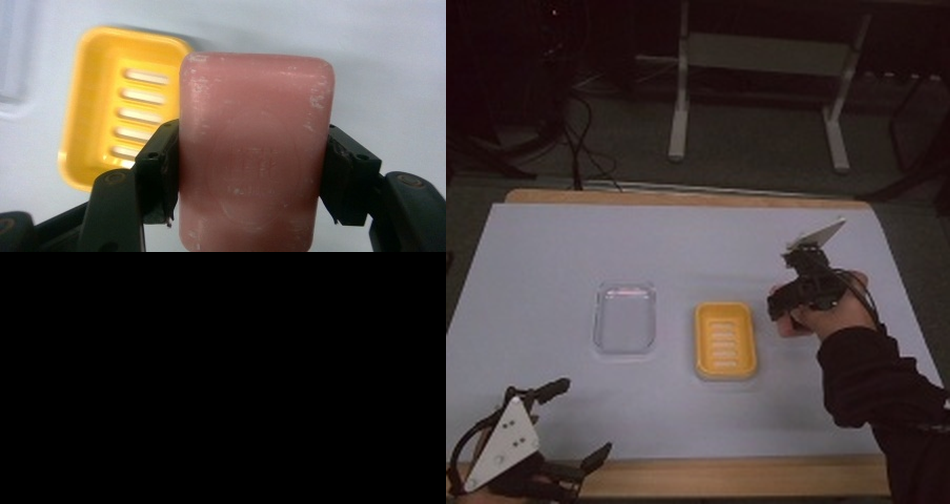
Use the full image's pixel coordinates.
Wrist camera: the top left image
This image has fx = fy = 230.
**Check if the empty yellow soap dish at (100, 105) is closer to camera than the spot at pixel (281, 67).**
no

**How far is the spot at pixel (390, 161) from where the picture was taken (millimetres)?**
approximately 196 millimetres

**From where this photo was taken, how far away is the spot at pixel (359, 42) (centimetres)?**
approximately 19.4 centimetres

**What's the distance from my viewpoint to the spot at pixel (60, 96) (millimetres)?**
approximately 216 millimetres

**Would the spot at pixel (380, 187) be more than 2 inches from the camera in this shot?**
yes

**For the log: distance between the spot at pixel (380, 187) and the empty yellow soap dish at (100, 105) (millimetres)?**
approximately 201 millimetres

